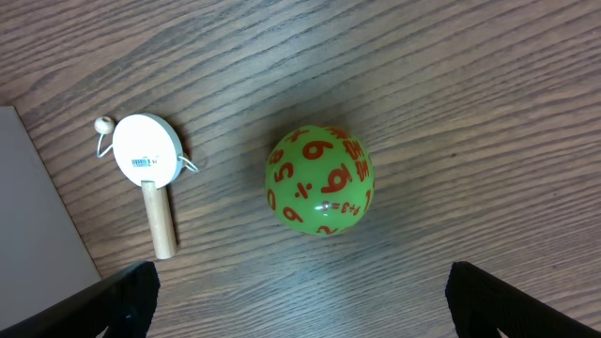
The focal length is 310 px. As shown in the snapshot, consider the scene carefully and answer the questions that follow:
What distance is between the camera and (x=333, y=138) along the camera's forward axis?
161 millimetres

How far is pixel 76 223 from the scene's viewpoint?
0.739 feet

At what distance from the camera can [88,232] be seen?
8.93 inches

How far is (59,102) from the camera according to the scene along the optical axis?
205 millimetres

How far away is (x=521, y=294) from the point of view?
0.070 meters

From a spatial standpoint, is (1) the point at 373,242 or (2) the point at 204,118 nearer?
(2) the point at 204,118

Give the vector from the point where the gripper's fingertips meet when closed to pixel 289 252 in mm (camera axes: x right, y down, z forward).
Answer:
(-6, 30, 138)

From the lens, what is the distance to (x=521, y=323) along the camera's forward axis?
0.064 meters

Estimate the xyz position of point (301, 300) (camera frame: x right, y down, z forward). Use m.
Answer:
(0.003, 0.106, 0.243)

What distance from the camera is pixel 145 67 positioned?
20.0 centimetres

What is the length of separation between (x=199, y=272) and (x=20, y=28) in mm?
203

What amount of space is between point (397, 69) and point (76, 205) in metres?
0.248

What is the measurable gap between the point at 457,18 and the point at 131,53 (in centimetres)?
21.3

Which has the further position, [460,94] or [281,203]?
[460,94]

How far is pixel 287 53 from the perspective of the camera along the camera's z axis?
0.654 ft

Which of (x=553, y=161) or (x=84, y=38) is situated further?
(x=553, y=161)

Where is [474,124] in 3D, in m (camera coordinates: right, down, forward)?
(0.124, -0.030, 0.212)

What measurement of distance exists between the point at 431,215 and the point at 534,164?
0.268 ft

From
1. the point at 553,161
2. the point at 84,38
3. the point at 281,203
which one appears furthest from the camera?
the point at 553,161

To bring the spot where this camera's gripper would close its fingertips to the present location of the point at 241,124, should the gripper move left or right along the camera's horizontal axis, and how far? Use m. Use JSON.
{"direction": "left", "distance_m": 0.038}

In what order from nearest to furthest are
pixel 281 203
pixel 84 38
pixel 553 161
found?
pixel 281 203 → pixel 84 38 → pixel 553 161

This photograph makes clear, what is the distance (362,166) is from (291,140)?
4.1cm

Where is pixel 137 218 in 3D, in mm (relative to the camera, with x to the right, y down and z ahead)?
(-119, 38, 225)

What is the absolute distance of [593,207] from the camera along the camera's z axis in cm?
22.7

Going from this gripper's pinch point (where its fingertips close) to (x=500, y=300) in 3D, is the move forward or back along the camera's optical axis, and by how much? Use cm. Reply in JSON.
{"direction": "back", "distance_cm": 2.5}

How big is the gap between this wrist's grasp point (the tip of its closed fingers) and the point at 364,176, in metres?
0.080

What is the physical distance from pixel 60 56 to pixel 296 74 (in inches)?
6.11
